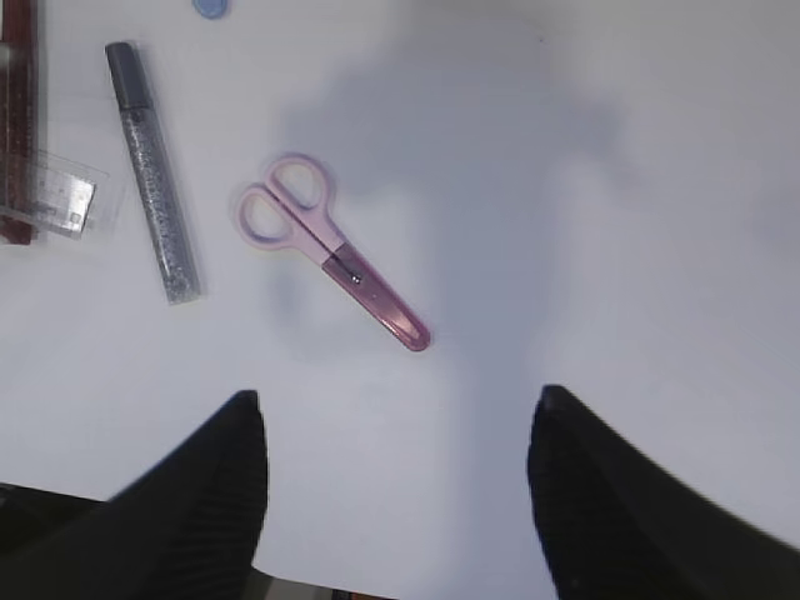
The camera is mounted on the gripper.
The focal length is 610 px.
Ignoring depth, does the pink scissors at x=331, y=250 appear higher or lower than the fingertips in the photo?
Higher.
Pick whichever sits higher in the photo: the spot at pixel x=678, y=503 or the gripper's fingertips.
The gripper's fingertips.
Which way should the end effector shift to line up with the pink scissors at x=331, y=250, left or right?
Left.
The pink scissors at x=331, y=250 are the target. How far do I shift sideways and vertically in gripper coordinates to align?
30 millimetres left and 44 millimetres down.
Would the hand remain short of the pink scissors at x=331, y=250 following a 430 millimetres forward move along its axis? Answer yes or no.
No.
